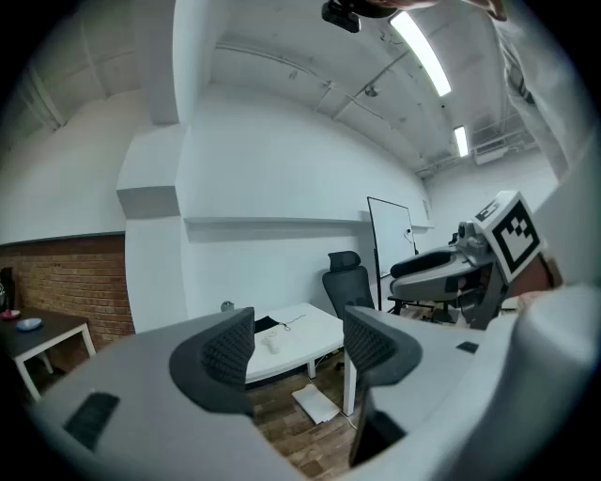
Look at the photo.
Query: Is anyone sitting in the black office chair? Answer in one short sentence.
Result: No, the black office chair is empty.
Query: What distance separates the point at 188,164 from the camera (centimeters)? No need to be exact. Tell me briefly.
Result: Roughly 79 cm from the viewpoint.
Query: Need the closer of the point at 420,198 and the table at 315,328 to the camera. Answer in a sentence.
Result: The nearer one is the table at 315,328.
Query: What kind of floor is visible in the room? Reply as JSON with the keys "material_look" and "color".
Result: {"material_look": "wood planks", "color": "brown"}
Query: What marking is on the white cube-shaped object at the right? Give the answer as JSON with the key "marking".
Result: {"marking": "a black and white square fiducial marker pattern"}
